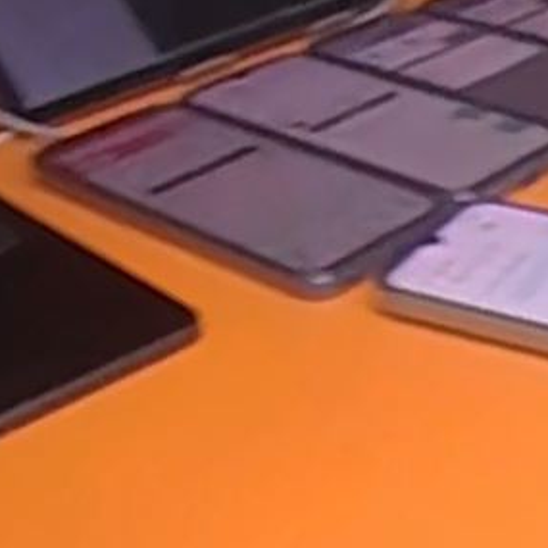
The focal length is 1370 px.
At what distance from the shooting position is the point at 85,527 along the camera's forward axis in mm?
404

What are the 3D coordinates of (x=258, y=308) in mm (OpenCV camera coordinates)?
(-5, 11, 454)

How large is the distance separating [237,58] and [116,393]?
0.279 meters

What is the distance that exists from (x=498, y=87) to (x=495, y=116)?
0.108ft

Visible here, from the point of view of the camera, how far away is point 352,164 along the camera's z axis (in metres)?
0.546

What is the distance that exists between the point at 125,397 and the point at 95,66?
0.248 metres

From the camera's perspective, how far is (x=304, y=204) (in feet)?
1.682

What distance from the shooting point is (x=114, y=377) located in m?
0.429

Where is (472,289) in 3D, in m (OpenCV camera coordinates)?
(0.065, 0.005, 0.451)

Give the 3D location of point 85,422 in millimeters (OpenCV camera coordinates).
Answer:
(-57, 45, 416)

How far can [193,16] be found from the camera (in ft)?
2.225

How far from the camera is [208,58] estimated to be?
0.664 metres

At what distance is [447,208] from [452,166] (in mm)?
45

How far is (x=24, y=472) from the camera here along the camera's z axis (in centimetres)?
40.6

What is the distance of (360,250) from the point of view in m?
0.487

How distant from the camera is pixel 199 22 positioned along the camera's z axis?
0.678 metres

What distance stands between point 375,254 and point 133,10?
0.771 feet

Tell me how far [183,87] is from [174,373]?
0.234m
